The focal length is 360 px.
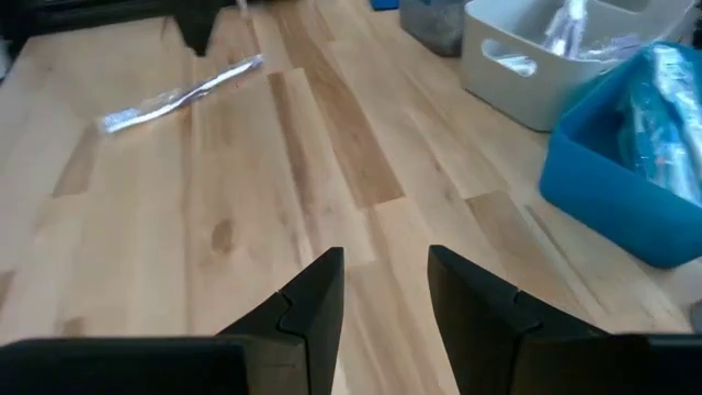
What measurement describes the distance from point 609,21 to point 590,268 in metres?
0.311

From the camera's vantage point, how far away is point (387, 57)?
441 mm

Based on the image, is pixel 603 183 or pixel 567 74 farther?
pixel 567 74

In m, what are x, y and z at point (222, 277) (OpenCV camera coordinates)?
(-0.099, 0.058, 0.258)

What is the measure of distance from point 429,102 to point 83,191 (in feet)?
1.126

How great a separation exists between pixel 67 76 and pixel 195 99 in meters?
0.187

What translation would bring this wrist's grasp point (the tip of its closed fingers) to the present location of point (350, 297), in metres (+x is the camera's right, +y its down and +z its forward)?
(-0.016, 0.051, 0.136)

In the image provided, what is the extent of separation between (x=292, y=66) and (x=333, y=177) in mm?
194

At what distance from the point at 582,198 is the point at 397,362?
183 mm

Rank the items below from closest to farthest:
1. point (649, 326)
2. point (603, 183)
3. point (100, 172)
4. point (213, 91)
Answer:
point (649, 326)
point (603, 183)
point (100, 172)
point (213, 91)

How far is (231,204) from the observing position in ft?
0.988

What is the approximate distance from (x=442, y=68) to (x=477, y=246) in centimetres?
24.6

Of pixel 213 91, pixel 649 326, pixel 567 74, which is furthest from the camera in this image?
pixel 213 91

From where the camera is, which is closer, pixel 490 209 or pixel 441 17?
pixel 490 209

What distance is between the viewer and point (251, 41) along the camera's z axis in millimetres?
479

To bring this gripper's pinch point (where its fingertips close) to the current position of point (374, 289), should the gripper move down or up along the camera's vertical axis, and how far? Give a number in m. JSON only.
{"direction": "down", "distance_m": 0.046}

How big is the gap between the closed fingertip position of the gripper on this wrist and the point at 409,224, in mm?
176

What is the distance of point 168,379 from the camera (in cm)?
3.5

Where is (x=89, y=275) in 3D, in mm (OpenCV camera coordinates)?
(-200, 58, 262)

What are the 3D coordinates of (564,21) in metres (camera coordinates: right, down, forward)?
(0.220, -0.188, 0.376)

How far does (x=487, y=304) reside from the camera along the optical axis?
0.224ft

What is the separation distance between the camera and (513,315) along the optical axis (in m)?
0.064

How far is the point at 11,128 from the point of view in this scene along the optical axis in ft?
1.228

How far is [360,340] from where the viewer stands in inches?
8.93

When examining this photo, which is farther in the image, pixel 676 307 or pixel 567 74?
pixel 567 74

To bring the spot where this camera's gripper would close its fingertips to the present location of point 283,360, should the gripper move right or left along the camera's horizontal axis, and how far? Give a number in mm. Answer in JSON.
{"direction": "left", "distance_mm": 20}

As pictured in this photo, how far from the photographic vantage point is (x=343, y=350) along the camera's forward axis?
22.3 centimetres
